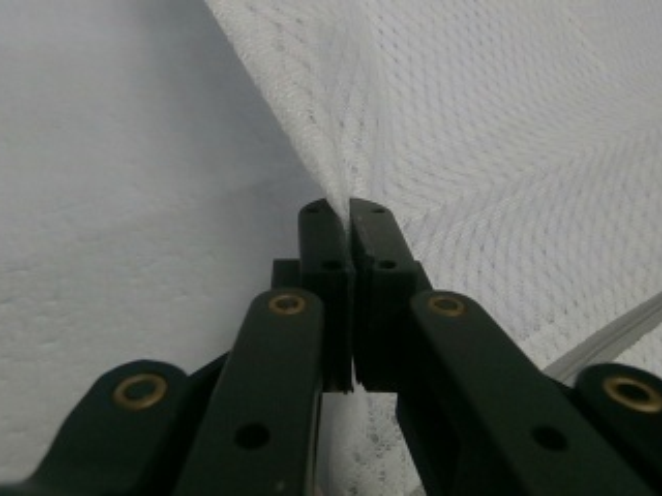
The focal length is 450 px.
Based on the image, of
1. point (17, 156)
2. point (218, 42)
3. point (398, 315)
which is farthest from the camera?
point (218, 42)

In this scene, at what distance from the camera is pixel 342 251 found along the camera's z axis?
0.289 ft

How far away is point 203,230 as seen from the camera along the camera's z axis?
115mm

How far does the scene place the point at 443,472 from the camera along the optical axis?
0.066 m

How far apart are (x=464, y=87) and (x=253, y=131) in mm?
95

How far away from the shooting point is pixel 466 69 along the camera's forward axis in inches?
7.27

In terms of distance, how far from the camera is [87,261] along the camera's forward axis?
0.101m

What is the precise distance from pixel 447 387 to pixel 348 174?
0.078 meters

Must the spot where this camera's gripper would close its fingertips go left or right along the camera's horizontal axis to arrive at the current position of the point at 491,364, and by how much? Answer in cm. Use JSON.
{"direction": "right", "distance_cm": 2.2}

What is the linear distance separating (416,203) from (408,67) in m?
0.059

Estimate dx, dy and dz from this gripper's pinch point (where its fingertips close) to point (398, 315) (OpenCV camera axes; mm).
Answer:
(12, 17, -26)

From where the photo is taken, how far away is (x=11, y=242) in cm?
9.6

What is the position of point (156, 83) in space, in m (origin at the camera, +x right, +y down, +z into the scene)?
(-0.049, -0.046, 0.122)

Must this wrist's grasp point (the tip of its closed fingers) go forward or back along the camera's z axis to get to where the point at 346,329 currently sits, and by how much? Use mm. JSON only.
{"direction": "back", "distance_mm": 24}

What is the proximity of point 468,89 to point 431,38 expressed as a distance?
2.6 centimetres

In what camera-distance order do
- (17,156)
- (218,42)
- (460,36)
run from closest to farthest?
(17,156), (218,42), (460,36)

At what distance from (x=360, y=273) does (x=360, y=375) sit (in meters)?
0.020

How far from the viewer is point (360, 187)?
0.426 feet

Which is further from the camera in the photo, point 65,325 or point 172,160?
point 172,160

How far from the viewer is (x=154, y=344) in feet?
0.336

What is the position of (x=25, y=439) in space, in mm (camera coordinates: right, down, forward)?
(-62, 39, 87)

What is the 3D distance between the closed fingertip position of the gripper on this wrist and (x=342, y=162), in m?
0.027

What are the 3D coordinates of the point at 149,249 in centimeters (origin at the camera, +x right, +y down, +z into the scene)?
(-4.5, 0.0, 10.8)

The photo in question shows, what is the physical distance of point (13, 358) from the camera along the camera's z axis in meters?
0.090

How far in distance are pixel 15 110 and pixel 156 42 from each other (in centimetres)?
4.2

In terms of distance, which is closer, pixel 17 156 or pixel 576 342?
pixel 17 156

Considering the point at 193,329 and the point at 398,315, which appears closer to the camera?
the point at 398,315
